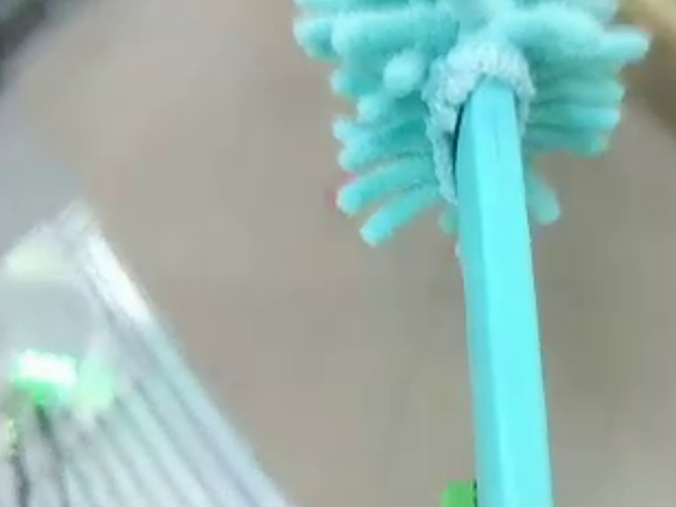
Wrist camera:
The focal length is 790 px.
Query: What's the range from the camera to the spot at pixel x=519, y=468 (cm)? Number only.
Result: 11.2
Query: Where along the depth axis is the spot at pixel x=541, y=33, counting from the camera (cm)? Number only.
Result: 14.4
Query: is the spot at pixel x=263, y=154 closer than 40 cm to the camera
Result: No.
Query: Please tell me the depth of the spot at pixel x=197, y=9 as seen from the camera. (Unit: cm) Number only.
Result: 77.1
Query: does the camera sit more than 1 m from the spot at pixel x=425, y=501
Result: No.
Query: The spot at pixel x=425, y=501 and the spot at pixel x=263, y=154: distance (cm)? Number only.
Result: 32.5
